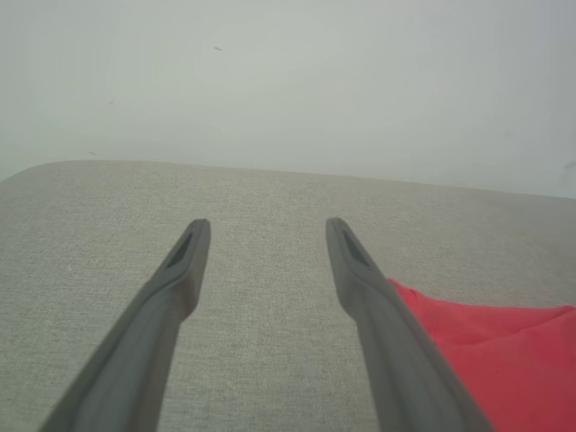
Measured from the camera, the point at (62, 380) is 17.7 cm away.
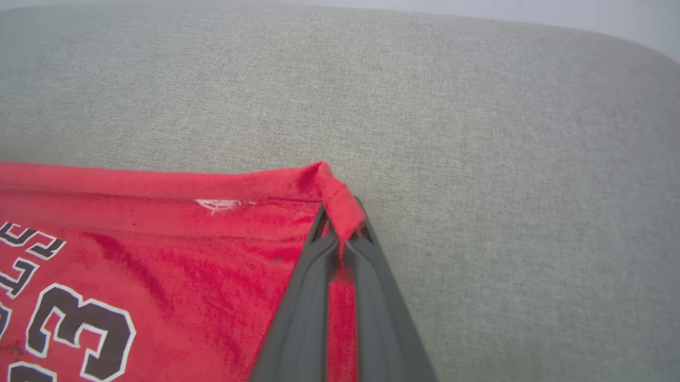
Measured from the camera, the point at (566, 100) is 21.0 cm away.
